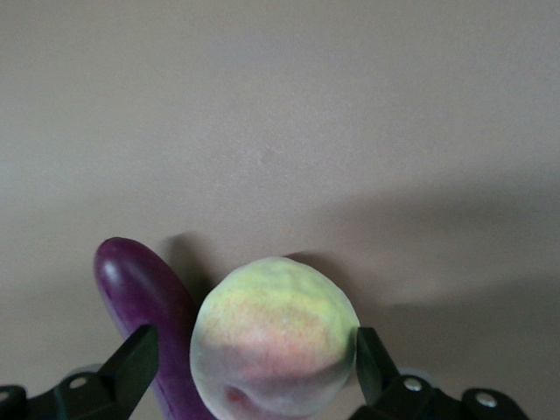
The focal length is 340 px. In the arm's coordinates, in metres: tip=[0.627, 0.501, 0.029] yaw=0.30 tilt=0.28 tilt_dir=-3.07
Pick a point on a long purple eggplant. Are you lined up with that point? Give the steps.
Long purple eggplant: pixel (139, 289)
Spot straight below the gripper: (259, 334)
Gap right in the picture ≈ -0.055 m
Gap up in the picture ≈ 0.023 m
Picture right, in the arm's axes = (cos(yaw), sin(yaw)) = (cos(0.30), sin(0.30)) = (0.955, 0.296)
Picture up, in the arm's axes = (-sin(yaw), cos(yaw)) = (-0.296, 0.955)
Move = gap right × picture right + gap up × picture up = -0.055 × (0.955, 0.296) + 0.023 × (-0.296, 0.955) = (-0.059, 0.006) m
Target = tip + move = (0.627, 0.501) + (-0.059, 0.006) = (0.568, 0.507) m
Length of the move = √((-0.059)² + 0.006²) = 0.059 m
Lined up (within 0.02 m)? 0.059 ≥ 0.02, so no
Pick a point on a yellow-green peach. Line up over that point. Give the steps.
Yellow-green peach: pixel (276, 336)
Spot straight below the gripper: (259, 334)
Gap right in the picture ≈ 0.018 m
Gap up in the picture ≈ 0.013 m
Picture right, in the arm's axes = (cos(yaw), sin(yaw)) = (cos(0.30), sin(0.30)) = (0.955, 0.296)
Picture up, in the arm's axes = (-sin(yaw), cos(yaw)) = (-0.296, 0.955)
Move = gap right × picture right + gap up × picture up = 0.018 × (0.955, 0.296) + 0.013 × (-0.296, 0.955) = (0.013, 0.018) m
Target = tip + move = (0.627, 0.501) + (0.013, 0.018) = (0.640, 0.519) m
Length of the move = √(0.013² + 0.018²) = 0.022 m
Lined up already (within 0.02 m)? 0.022 ≥ 0.02, so no
